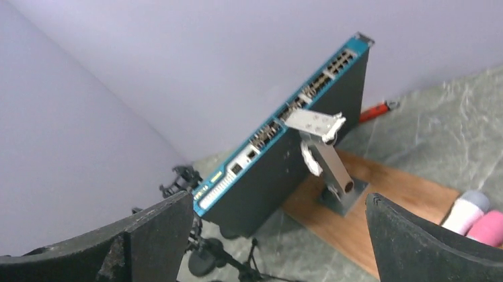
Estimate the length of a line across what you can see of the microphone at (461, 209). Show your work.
Physical size ≈ 4.4 cm
Edge pixels: (454, 202), (474, 221)
Size in the image = √((474 − 454)² + (221 − 202)²) = 28 px
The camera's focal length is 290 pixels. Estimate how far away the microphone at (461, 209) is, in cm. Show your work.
Distance from the camera = focal length × physical size / size in the image = 290 × 4.4 / 28 = 45.6 cm
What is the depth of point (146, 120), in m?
1.101
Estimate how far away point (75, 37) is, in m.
0.881
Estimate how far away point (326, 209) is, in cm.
67.5
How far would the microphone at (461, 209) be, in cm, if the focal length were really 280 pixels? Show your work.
Distance from the camera = focal length × physical size / size in the image = 280 × 4.4 / 28 = 44.0 cm
